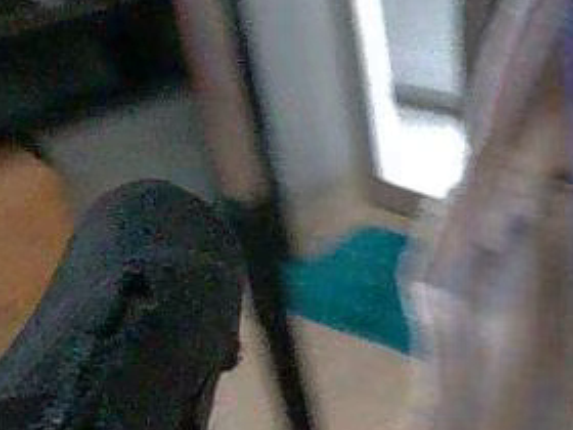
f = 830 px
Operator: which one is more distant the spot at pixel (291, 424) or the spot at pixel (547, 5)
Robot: the spot at pixel (291, 424)
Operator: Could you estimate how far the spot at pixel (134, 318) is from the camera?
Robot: 7.7cm
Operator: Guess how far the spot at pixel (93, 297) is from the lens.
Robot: 7.9cm
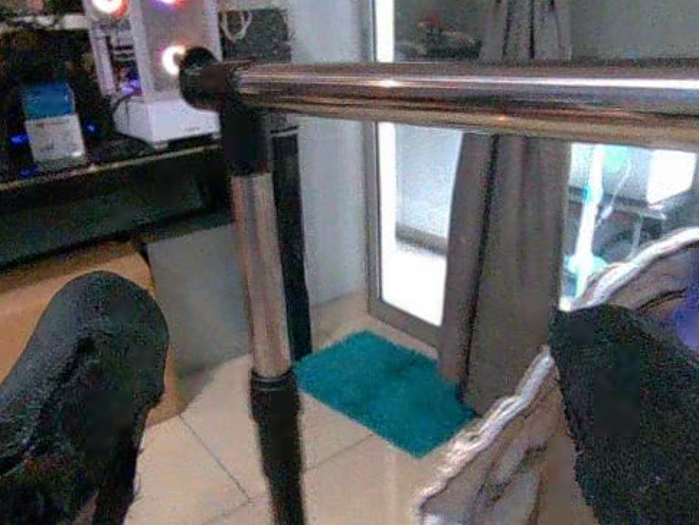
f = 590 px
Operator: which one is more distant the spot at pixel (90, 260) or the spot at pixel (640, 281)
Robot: the spot at pixel (90, 260)
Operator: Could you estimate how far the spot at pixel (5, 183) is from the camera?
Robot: 104.9cm
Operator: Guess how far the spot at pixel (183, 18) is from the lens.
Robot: 115.3cm
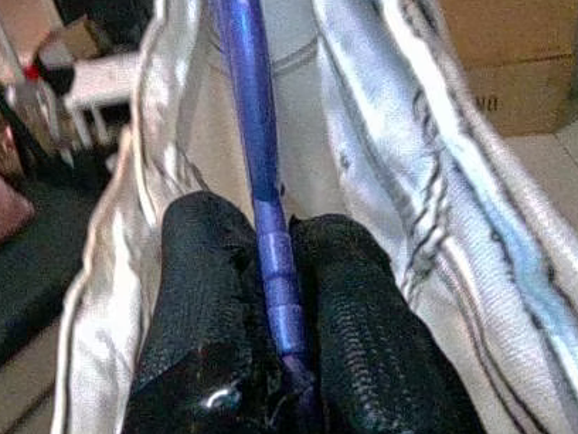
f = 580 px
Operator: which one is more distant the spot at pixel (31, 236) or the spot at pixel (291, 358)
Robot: the spot at pixel (31, 236)
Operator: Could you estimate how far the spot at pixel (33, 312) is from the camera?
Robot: 76.2cm
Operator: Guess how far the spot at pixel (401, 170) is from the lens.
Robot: 15.9cm
